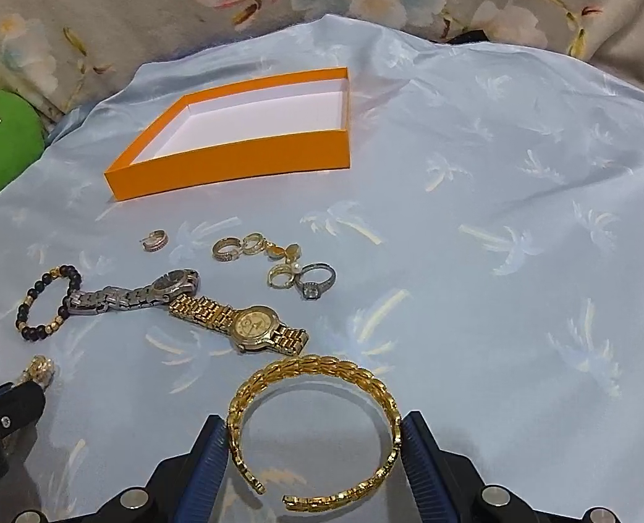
In this image, the depth of the surface at x=21, y=125 is roughly 497 mm.
The distance between the lens and the surface at x=312, y=334 is 166 mm.
The range from the camera to the surface at x=76, y=475 is 121 mm.
From the surface at x=312, y=334 to the surface at x=264, y=417 it is 44 mm.
The surface at x=78, y=229 lies at a distance from the surface at x=470, y=37 of about 595 mm.
From the lens, the surface at x=264, y=417 is about 137 mm away.
